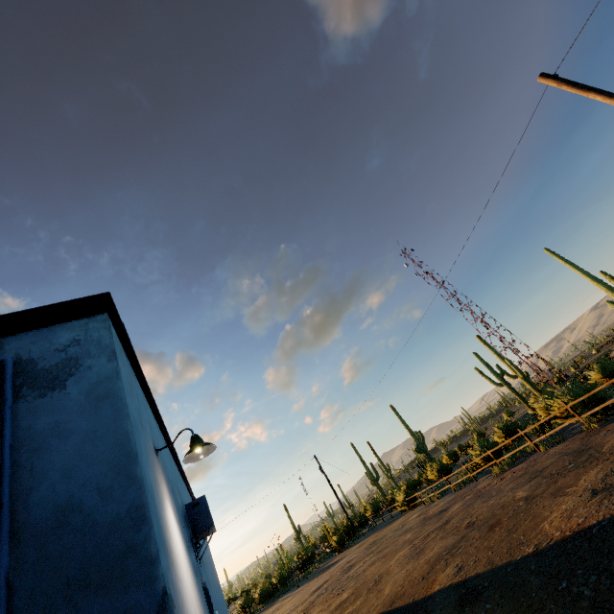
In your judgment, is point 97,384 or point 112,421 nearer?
point 112,421

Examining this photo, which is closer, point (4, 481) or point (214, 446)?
point (4, 481)

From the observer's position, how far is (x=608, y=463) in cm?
573

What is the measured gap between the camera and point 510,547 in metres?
5.20

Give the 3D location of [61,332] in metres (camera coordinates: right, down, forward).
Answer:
(-2.73, 0.28, 3.42)

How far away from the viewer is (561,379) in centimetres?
7238

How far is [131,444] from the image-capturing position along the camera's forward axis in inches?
109

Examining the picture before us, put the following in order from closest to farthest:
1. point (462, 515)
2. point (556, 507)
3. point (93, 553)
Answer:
point (93, 553)
point (556, 507)
point (462, 515)

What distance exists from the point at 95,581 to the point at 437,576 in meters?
6.79

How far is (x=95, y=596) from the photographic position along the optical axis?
209 cm

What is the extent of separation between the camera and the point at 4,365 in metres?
3.07

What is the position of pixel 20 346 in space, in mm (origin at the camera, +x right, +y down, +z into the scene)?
(-3008, 418, 3225)

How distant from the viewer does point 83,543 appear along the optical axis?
7.43 feet

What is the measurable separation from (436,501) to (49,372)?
74.5ft

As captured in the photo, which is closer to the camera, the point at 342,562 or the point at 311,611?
the point at 311,611

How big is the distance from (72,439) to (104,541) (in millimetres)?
907

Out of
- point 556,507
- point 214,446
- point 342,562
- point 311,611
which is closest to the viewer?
point 214,446

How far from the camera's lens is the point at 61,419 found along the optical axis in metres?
2.81

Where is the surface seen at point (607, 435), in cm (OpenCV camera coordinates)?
(799, 340, 816)

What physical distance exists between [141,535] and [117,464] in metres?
0.61

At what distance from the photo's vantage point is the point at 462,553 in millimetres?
6512

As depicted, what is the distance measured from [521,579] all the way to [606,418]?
9681 millimetres

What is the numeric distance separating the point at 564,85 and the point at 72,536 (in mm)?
12649
